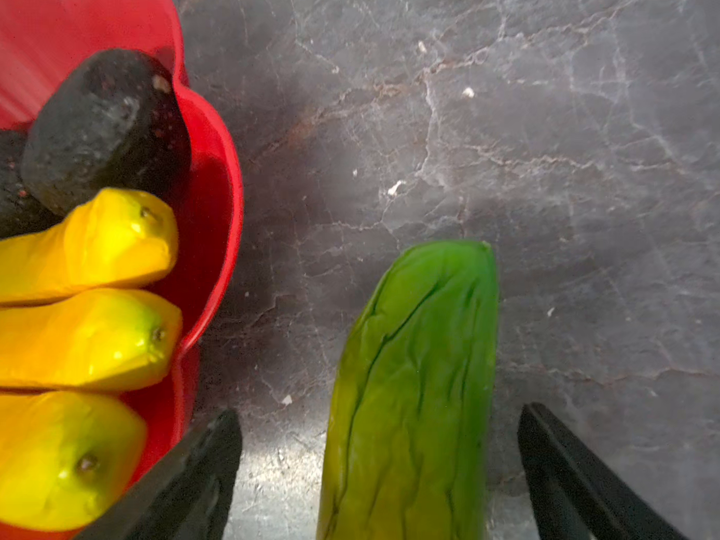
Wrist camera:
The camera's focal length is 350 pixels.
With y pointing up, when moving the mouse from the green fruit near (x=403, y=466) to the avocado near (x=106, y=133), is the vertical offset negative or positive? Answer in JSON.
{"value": "positive"}
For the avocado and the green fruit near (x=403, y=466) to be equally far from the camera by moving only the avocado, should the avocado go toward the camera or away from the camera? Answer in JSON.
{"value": "toward the camera"}
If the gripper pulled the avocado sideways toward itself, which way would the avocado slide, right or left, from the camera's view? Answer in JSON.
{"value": "right"}
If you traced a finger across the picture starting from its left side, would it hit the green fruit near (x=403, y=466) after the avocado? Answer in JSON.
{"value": "yes"}
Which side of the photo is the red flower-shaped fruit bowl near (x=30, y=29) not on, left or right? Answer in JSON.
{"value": "right"}
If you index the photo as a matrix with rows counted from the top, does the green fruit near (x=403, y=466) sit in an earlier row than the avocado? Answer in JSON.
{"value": "no"}
